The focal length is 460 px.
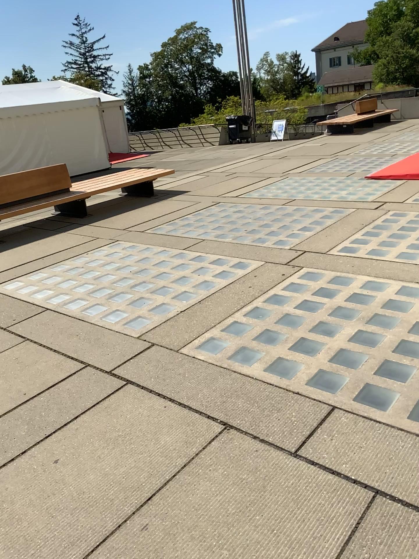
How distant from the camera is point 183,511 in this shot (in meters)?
1.83

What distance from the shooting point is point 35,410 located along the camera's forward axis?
259cm

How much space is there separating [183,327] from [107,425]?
3.59 ft

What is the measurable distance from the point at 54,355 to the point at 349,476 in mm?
2080

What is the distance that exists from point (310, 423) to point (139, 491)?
839 millimetres

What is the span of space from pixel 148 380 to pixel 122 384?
157 mm

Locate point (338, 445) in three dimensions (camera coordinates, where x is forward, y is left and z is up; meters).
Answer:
(2.06, -0.57, -0.76)

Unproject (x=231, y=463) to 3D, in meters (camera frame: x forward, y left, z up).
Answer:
(2.05, -0.10, -0.84)

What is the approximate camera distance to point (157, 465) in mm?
2082

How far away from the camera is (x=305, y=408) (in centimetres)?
232

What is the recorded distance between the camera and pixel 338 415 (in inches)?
88.0

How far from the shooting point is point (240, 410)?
2373 millimetres

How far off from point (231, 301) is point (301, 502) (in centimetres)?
206

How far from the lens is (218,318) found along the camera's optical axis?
3.43 meters

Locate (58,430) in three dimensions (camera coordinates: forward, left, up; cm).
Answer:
(240, 77, -81)

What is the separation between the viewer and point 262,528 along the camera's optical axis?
67.4 inches

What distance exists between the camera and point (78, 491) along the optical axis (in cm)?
199
